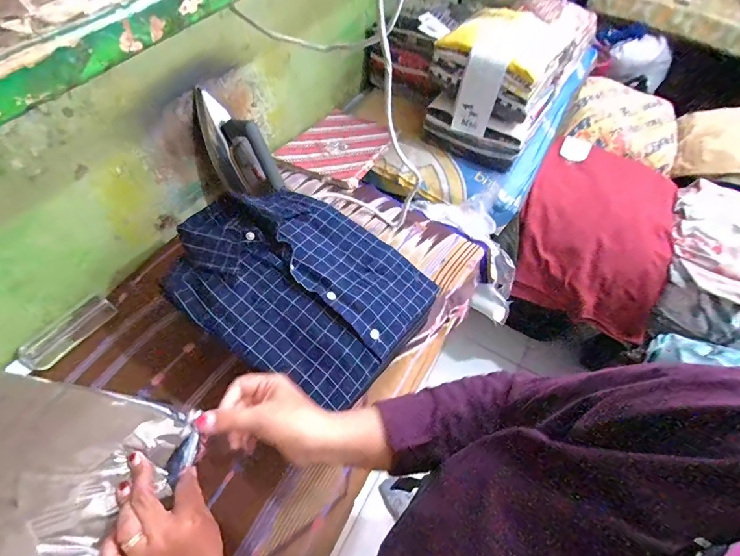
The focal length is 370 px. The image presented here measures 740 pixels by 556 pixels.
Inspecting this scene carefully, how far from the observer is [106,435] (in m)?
0.384

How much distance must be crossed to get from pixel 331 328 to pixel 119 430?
253 mm

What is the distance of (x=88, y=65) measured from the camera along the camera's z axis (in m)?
0.217

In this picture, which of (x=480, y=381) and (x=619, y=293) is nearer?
(x=480, y=381)

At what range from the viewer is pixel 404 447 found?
0.362m

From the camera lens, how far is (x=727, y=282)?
913 mm

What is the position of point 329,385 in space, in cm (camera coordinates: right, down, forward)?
(-5.1, 13.5, 46.1)

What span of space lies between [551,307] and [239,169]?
98.1cm

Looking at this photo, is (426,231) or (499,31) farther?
(499,31)

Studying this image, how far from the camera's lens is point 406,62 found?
38.51 inches

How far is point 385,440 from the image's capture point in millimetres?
362

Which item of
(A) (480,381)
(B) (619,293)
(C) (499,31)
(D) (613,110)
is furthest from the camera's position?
(D) (613,110)

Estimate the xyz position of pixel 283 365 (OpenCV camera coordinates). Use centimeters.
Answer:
(-10.8, 11.0, 46.1)

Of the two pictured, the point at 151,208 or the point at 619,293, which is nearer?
the point at 151,208

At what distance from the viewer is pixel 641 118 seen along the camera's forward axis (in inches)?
51.83

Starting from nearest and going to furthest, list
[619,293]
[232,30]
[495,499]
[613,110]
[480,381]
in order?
[495,499] → [480,381] → [232,30] → [619,293] → [613,110]

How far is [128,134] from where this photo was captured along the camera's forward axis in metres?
0.570

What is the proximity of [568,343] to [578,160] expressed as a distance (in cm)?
62.2

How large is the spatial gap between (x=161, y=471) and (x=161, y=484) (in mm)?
12

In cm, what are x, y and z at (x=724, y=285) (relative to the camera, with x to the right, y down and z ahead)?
(88.6, 1.9, 91.6)

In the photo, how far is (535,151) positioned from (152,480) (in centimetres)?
102.8

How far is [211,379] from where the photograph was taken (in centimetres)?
57.6

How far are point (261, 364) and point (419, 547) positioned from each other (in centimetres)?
26.0
